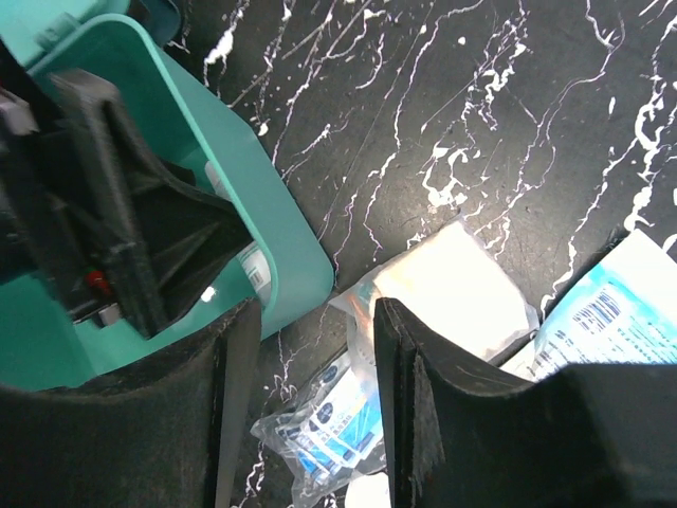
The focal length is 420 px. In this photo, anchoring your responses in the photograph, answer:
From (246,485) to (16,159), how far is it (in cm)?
27.2

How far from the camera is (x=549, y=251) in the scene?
0.27 m

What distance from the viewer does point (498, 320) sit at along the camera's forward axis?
253 millimetres

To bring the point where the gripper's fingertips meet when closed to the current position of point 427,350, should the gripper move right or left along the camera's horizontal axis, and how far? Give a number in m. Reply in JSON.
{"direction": "right", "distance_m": 0.028}

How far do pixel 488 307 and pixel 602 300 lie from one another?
0.07 m

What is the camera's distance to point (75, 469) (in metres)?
0.05

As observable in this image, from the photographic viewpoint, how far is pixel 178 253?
0.589ft

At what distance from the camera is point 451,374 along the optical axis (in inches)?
3.02

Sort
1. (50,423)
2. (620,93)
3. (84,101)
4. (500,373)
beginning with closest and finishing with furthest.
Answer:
(50,423)
(500,373)
(84,101)
(620,93)

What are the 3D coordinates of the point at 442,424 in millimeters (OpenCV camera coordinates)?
(16, 25, 62)

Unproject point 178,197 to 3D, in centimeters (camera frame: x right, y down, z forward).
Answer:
(-6.6, -2.5, 17.0)

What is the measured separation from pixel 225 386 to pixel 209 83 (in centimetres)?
26.9

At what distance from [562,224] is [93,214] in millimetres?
257

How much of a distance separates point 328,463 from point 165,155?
24.1 centimetres

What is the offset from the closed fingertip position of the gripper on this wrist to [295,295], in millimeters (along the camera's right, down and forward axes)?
(-11, 0, 36)

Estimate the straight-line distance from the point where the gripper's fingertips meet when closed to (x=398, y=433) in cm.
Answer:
6.1

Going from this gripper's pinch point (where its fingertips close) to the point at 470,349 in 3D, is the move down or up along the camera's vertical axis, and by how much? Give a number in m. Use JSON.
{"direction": "down", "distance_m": 0.040}

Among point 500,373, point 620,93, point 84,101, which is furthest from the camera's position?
point 620,93

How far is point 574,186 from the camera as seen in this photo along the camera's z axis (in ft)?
0.86

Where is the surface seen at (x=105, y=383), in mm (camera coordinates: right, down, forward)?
(-39, 21, 69)

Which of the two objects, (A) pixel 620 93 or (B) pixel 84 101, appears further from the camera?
(A) pixel 620 93

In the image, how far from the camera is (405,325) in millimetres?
110

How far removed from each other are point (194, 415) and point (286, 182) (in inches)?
9.26

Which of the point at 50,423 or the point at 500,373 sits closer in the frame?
the point at 50,423

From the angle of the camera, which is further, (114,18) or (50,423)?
(114,18)

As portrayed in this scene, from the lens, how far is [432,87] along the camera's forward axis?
0.28 meters

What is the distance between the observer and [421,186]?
0.28m
